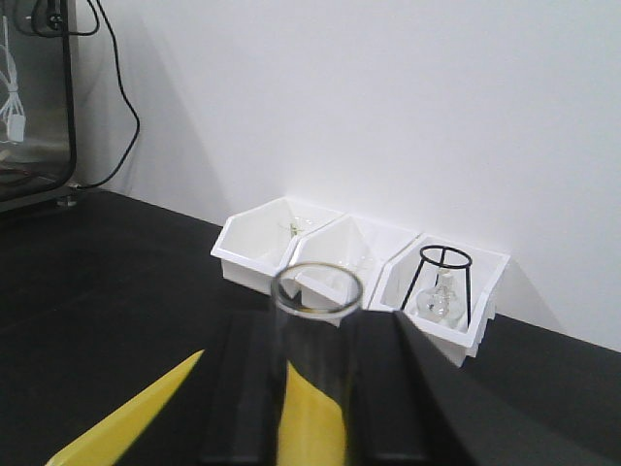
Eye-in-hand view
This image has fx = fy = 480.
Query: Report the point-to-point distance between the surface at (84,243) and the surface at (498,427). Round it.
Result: around 106 centimeters
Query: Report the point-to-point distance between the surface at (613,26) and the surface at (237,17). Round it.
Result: around 67 centimeters
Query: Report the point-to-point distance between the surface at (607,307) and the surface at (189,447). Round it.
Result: around 86 centimeters
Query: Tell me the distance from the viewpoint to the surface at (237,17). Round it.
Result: around 99 centimeters
